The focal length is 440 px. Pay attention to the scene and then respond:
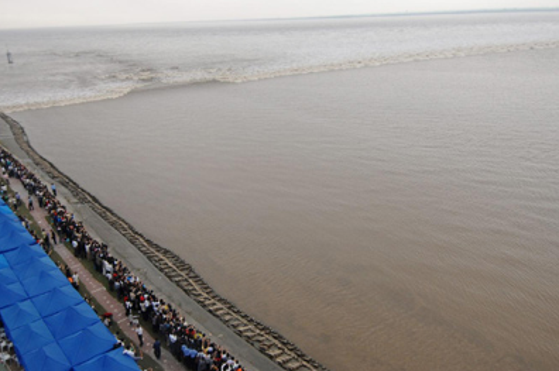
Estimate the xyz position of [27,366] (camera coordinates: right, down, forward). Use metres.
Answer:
(-7.00, 5.02, 11.50)

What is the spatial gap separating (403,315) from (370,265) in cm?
340

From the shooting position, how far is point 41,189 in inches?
1023

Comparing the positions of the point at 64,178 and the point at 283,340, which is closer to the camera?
the point at 283,340

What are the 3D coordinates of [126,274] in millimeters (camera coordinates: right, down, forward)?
(-6524, 3793, 18018)

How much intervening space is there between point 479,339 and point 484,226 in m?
8.62

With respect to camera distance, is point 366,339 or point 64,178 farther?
point 64,178

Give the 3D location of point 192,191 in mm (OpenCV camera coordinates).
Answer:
(-5748, 394, 28389)

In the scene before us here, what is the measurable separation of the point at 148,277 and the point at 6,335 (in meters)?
6.32

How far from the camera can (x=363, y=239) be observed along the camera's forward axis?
2254cm

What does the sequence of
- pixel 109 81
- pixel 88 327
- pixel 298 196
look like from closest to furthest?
pixel 88 327
pixel 298 196
pixel 109 81

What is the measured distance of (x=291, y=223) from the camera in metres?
24.1

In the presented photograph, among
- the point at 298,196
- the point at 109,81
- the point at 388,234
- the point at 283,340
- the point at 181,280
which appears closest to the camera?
the point at 283,340

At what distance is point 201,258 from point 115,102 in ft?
135

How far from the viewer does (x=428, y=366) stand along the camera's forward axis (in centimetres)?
1519

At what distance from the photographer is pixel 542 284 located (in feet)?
63.1

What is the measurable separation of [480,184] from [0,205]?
27536 millimetres

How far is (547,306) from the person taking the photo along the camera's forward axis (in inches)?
708

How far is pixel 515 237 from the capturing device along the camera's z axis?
22367mm

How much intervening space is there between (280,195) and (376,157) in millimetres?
9533

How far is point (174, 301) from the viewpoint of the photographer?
17640mm

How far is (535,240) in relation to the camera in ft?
72.7

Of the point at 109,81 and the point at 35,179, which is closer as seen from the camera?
the point at 35,179
